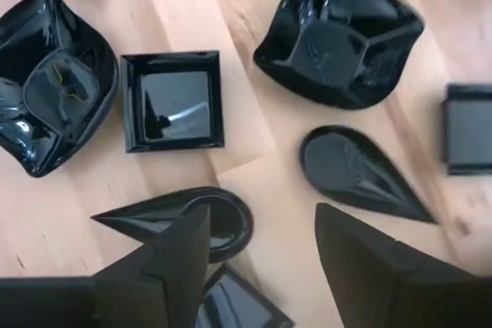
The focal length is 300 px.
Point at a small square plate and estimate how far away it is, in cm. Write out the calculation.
Pixel: (171, 81)
Opposite edges: (123, 104), (221, 98)
Span in the image = sqrt((221 - 123)^2 + (104 - 98)^2) = 98 px
Physical span: about 6.3 cm
Distance = focal length * physical span / span in the image = 300 * 6.3 / 98 = 19.3 cm
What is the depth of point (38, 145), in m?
0.17
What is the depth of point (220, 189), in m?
0.19
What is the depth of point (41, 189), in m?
0.20
